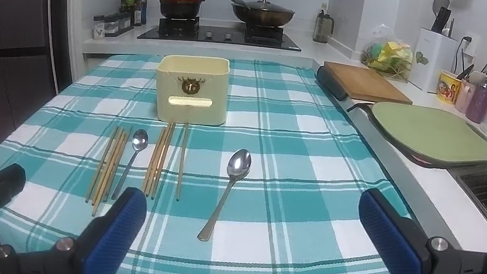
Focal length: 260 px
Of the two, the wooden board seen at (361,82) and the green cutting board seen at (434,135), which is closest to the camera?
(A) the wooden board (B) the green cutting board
B
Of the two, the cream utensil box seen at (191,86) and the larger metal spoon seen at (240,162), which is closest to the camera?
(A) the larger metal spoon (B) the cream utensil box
A
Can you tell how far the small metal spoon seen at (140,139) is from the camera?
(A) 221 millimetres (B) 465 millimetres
B
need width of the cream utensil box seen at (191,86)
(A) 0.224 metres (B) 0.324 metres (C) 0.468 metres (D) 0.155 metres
D
